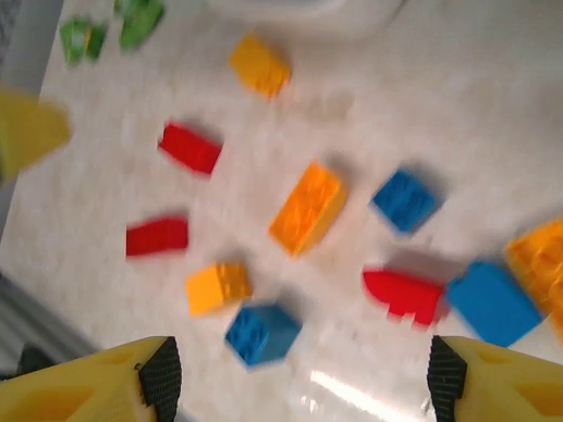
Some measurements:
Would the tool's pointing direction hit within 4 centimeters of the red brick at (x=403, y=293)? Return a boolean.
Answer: False
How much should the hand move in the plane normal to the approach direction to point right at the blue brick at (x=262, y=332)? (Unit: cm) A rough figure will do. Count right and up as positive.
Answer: -3, -13
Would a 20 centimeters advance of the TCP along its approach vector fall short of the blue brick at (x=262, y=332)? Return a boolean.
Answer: False
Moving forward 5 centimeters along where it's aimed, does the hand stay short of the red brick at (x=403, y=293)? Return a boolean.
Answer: True
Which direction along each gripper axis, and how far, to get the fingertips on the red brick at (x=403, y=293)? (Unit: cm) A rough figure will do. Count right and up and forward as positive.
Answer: 6, -8, 13
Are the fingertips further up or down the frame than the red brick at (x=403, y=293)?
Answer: Down
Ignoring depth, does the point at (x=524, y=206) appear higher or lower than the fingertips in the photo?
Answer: Higher
